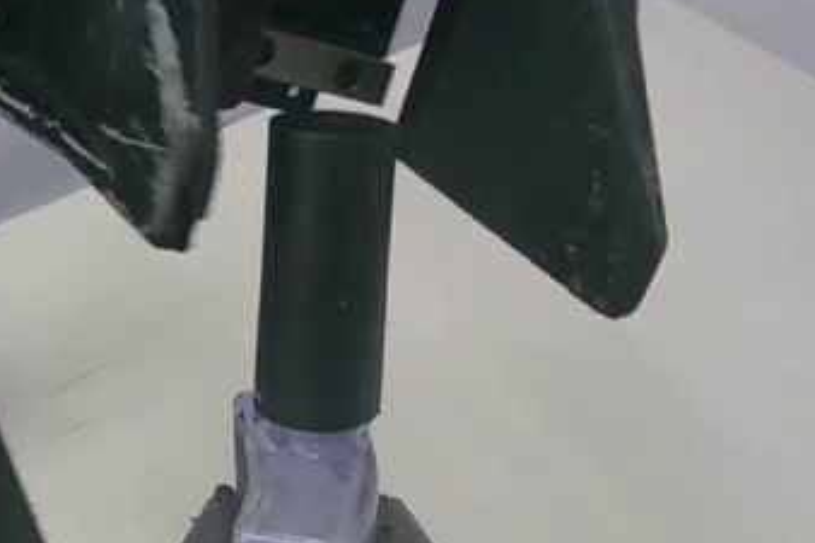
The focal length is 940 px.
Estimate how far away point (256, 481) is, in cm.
11.7
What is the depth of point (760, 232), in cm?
67.0
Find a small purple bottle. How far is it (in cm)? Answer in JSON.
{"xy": [305, 532], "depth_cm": 11.1}
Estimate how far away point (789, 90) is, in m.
0.767
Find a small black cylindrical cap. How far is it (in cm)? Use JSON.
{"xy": [331, 158], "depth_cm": 10.0}
